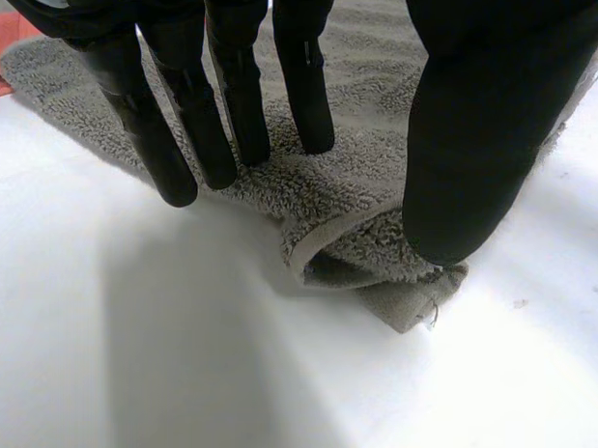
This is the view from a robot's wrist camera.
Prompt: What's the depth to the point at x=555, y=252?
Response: 0.187 m.

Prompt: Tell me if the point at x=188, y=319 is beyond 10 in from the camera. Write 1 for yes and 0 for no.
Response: 0

